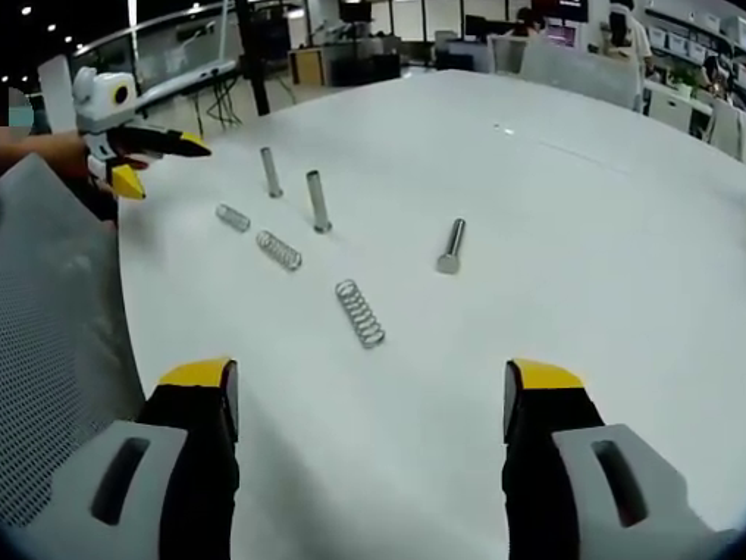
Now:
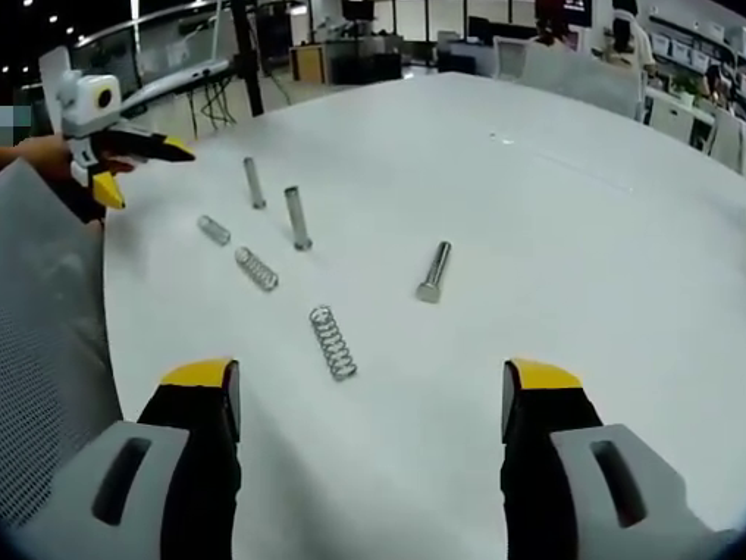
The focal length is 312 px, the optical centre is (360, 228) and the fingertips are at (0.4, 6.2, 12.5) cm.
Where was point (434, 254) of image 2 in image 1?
[450, 230]
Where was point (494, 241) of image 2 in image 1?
[503, 219]
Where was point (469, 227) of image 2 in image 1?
[479, 207]
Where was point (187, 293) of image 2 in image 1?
[209, 278]
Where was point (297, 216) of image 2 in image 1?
[317, 200]
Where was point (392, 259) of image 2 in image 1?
[411, 236]
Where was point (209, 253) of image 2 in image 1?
[228, 240]
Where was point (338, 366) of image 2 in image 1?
[366, 334]
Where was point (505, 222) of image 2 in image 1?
[513, 203]
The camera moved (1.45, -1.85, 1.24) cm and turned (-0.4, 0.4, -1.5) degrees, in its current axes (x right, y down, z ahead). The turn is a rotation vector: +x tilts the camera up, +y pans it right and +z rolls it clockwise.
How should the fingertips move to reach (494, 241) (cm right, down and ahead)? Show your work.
In image 1: (503, 219)
Lens distortion: too large to triangulate
Estimated depth: about 26.3 cm
Right of the camera: about 12.0 cm
Down from the camera: about 1.2 cm
From the fingertips = (right, down, depth) - fingertips = (12.0, 1.2, 26.3) - (0.4, 6.2, 12.5) = (11.6, -5.0, 13.8) cm
If I closed now, would that point be between the fingertips? no
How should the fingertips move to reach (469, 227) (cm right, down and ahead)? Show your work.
In image 1: (479, 207)
Lens distortion: small
Without the rotation = (479, 207) rotated by (0.4, -0.4, 1.5) degrees = (477, 208)
Disparity in y = 208 - 227 = -19 px
Pixels from centre = 208 - 228 = -20 px
Depth = (focal length * move down - pixels from centre * move ahead) / disparity = (312 * (-1.85) - (-20) * 1.24) / (-19) = (-577.2 - (-24.8)) / (-19) = -552.4 / (-19) = 29.1 cm
Right of the camera: about 10.6 cm
Down from the camera: about -0.1 cm
From the fingertips = (right, down, depth) - fingertips = (10.6, -0.1, 29.1) - (0.4, 6.2, 12.5) = (10.2, -6.3, 16.6) cm
If I closed now, would that point be between the fingertips? no
